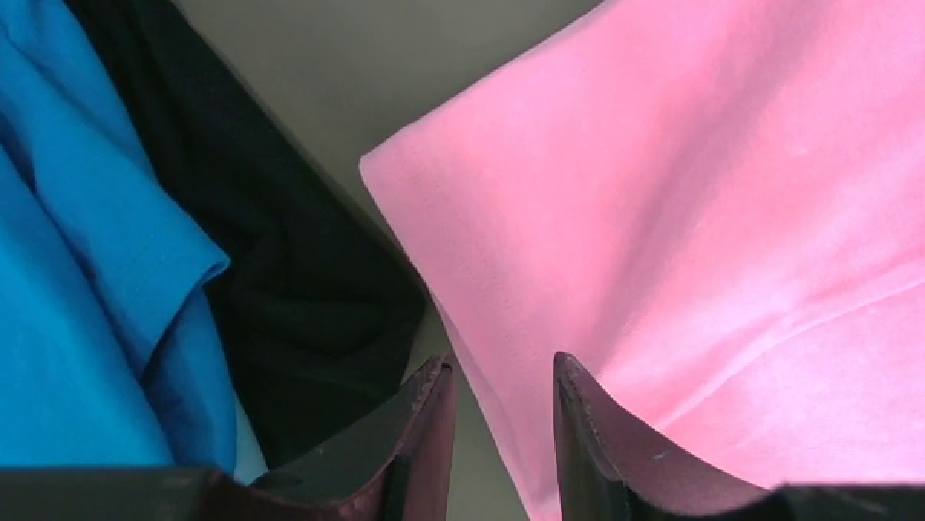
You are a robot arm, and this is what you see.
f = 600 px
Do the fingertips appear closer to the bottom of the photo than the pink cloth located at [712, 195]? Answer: Yes.
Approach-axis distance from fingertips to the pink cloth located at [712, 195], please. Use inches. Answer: 2.2 in or so.
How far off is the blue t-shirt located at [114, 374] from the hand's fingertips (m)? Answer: Something like 0.103 m.
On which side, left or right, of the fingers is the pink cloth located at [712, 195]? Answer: Should be right.
